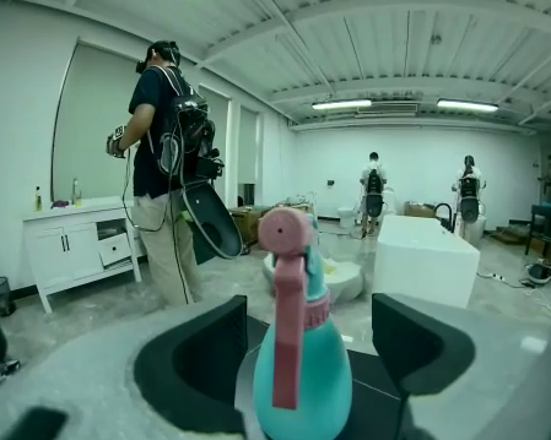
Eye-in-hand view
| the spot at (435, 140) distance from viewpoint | 307 centimetres. |
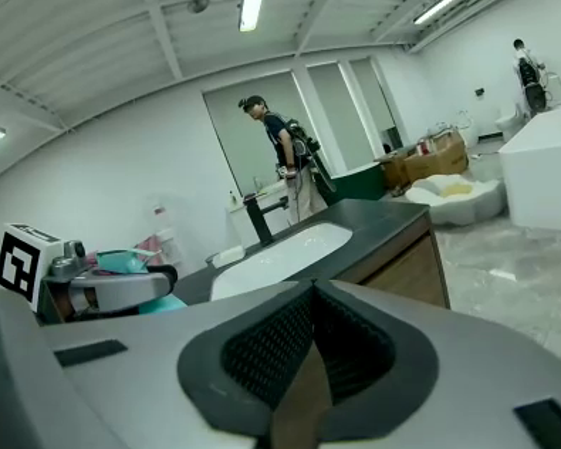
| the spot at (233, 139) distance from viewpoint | 305 centimetres. |
